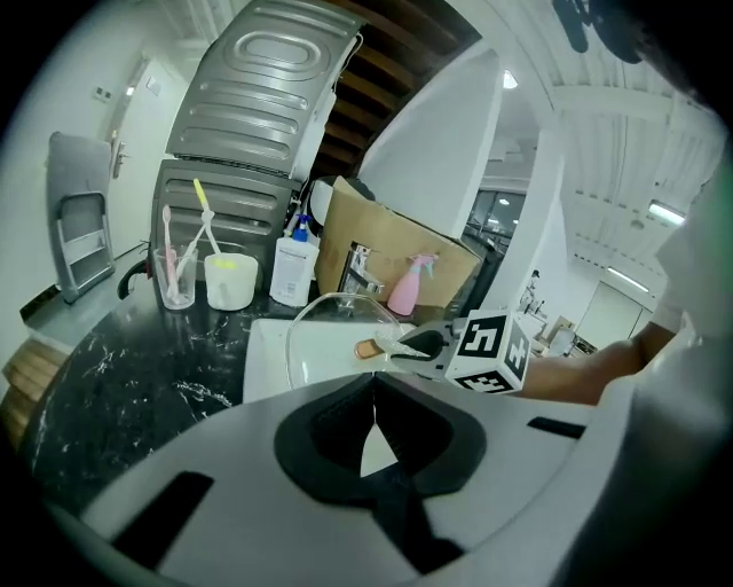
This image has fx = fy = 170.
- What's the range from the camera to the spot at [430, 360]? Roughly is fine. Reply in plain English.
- 24 cm or so.
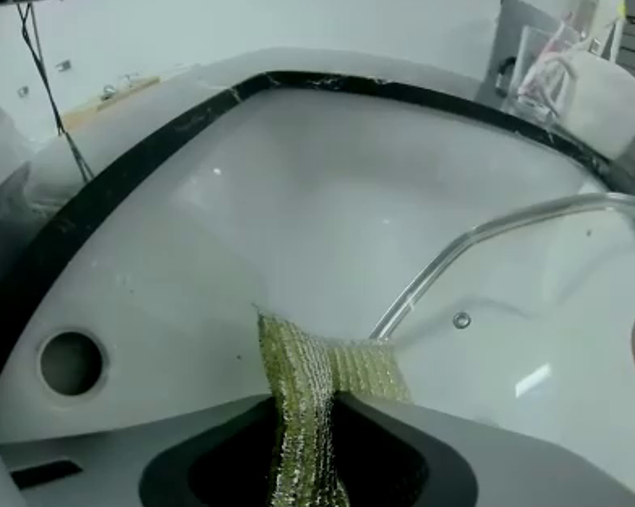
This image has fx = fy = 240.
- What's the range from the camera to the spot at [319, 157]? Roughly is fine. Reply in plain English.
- 19 cm or so.
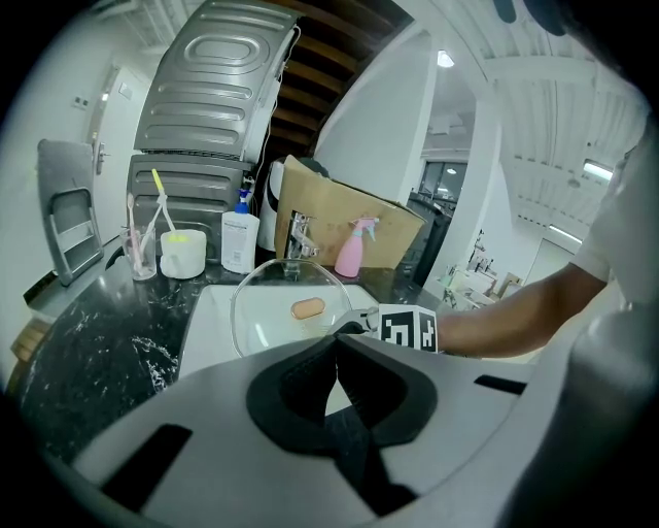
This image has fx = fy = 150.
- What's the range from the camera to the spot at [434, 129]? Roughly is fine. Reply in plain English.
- 296 cm or so.
